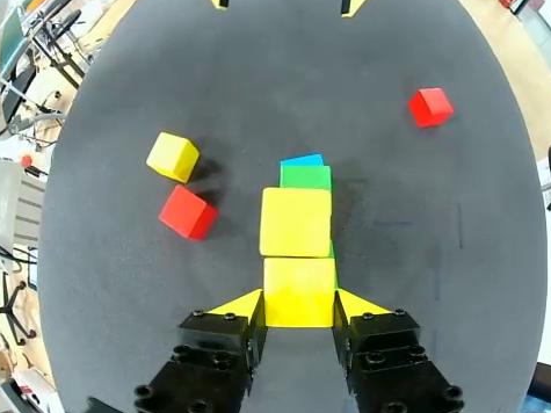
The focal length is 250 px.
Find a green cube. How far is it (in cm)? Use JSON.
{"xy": [294, 176], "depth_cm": 14.2}
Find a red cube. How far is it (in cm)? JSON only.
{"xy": [188, 215], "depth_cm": 16.1}
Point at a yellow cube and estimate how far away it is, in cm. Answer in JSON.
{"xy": [173, 157], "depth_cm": 17.0}
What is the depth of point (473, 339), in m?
0.180
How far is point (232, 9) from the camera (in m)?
0.253
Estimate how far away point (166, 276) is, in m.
0.177
